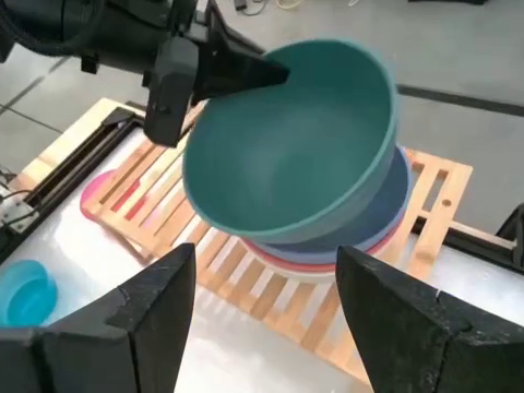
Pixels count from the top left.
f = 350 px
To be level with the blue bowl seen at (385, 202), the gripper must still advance 15.1 centimetres.
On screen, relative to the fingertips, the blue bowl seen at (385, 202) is higher.
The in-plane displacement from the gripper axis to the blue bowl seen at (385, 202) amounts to 10.4 centimetres to the right and 4.1 centimetres down.
